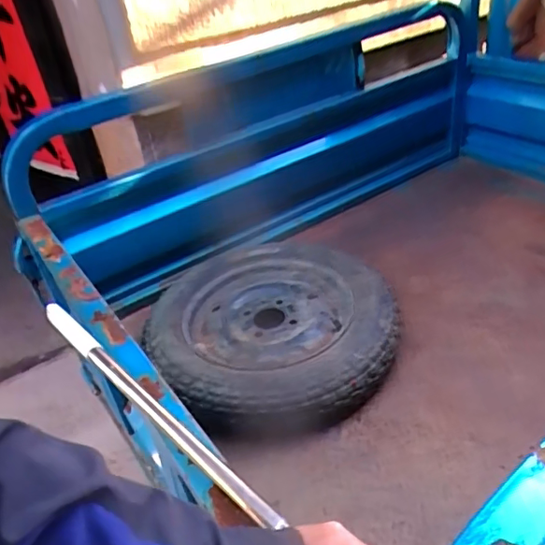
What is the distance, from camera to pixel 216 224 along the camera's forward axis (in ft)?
4.009

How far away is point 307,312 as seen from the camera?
1.003 m

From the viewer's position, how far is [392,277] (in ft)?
3.815

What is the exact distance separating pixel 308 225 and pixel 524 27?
705mm

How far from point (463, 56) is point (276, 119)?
1.909ft

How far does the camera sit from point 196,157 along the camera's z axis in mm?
1121

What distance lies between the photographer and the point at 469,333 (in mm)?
1023

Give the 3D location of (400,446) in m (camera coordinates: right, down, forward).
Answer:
(0.197, 0.267, 0.821)

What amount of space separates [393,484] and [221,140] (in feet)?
2.463

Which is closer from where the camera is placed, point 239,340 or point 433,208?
point 239,340

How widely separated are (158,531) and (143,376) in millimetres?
294

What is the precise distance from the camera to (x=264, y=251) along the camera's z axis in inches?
44.71

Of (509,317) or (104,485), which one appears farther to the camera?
(509,317)

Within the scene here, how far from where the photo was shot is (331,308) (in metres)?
0.997

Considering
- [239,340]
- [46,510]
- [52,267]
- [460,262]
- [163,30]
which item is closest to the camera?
[46,510]

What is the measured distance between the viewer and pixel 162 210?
3.689 ft

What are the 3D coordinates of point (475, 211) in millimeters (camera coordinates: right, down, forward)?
(489, -147, 1290)

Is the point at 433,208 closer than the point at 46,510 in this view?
No

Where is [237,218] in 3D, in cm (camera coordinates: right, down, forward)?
(-8.1, -12.6, 124.6)

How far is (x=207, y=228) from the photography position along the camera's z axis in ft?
3.996

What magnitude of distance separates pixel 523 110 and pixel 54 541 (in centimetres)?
139.3

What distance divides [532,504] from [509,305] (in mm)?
840

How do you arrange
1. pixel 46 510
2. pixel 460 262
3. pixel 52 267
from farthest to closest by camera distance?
pixel 460 262
pixel 52 267
pixel 46 510
